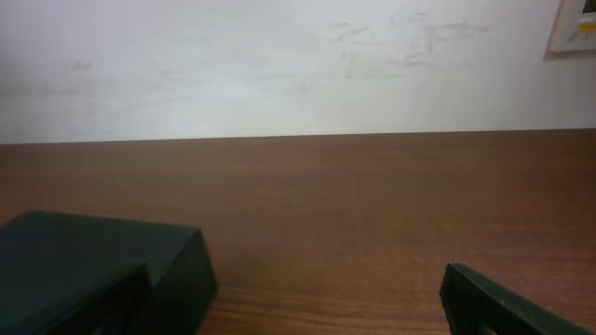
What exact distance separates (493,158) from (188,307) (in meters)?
0.498

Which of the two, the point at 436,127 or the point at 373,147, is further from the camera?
the point at 436,127

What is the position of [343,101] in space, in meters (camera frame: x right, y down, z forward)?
(0.095, -0.128, 0.601)

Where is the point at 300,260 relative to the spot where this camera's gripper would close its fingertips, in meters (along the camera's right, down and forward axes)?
(0.006, 0.069, 0.240)

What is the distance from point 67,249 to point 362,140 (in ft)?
1.610

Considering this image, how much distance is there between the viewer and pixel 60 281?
0.741ft

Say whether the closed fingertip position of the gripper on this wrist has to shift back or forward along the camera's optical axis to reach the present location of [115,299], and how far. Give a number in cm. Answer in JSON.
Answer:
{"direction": "back", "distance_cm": 1.7}

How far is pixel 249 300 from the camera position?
0.294 m

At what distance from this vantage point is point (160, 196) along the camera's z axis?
1.556ft

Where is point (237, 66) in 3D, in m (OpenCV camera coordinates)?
(-0.113, -0.196, 0.593)

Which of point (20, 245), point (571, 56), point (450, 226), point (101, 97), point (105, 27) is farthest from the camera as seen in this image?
point (101, 97)

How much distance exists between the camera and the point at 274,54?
573 mm

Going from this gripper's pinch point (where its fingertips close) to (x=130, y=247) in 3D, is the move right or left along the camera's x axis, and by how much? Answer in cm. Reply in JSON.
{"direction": "left", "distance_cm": 13.9}

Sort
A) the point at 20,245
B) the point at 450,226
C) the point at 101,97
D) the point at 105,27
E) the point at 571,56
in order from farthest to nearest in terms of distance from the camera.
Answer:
the point at 101,97
the point at 105,27
the point at 571,56
the point at 450,226
the point at 20,245

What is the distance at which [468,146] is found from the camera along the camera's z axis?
53.7cm

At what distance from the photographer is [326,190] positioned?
450 millimetres

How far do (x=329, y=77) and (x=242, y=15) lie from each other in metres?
0.195

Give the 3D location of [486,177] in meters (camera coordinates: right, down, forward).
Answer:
(0.284, 0.016, 0.445)

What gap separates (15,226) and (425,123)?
2.072ft

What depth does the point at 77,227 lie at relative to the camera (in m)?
0.284

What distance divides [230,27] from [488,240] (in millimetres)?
529

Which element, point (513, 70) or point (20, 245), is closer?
point (20, 245)

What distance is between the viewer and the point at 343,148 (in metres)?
0.571

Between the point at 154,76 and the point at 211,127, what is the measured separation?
0.505 feet

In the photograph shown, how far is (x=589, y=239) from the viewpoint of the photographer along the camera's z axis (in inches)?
12.78

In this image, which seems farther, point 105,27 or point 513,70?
point 105,27

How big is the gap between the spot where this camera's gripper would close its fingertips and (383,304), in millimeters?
221
